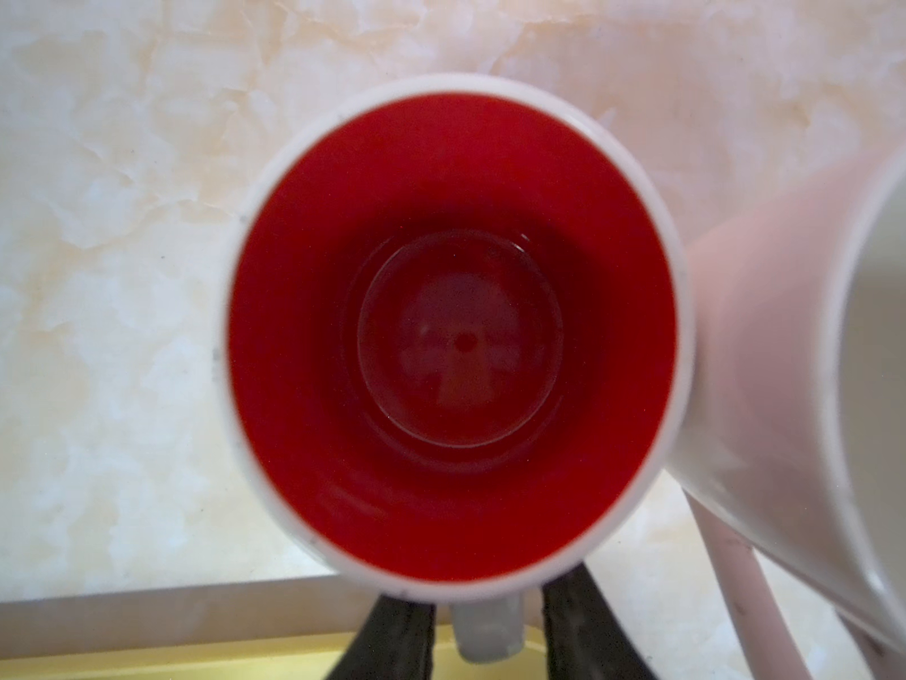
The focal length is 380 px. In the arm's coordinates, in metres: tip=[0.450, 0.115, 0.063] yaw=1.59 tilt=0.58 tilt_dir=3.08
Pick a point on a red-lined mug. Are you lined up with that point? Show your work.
Red-lined mug: pixel (453, 355)
Spot straight below the gripper: (482, 487)
Offset right in the image ≈ -0.011 m
Offset up in the image ≈ 0.046 m
Image right, in the arm's axes = (cos(yaw), sin(yaw)) = (cos(1.59), sin(1.59)) = (-0.019, 1.000)
Image up, in the arm's axes = (-sin(yaw), cos(yaw)) = (-1.000, -0.019)
Move = offset right × image right + offset up × image up = -0.011 × (-0.019, 1.000) + 0.046 × (-1.000, -0.019) = (-0.046, -0.012) m
Goal = tip + move = (0.450, 0.115) + (-0.046, -0.012) = (0.404, 0.103) m
Length of the move = √((-0.046)² + (-0.012)²) = 0.048 m
Lined up (within 0.02 m)? 0.048 ≥ 0.02, so no
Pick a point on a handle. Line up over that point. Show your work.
Handle: pixel (476, 629)
Spot straight below the gripper: (482, 487)
Offset right in the image ≈ -0.003 m
Offset up in the image ≈ -0.007 m
Image right, in the arm's axes = (cos(yaw), sin(yaw)) = (cos(1.59), sin(1.59)) = (-0.019, 1.000)
Image up, in the arm's axes = (-sin(yaw), cos(yaw)) = (-1.000, -0.019)
Move = offset right × image right + offset up × image up = -0.003 × (-0.019, 1.000) + (-0.007) × (-1.000, -0.019) = (0.007, -0.003) m
Goal = tip + move = (0.450, 0.115) + (0.007, -0.003) = (0.457, 0.112) m
Length of the move = √(0.007² + (-0.003)²) = 0.008 m
Lined up before the move (within 0.02 m)? 0.008 < 0.02, so yes
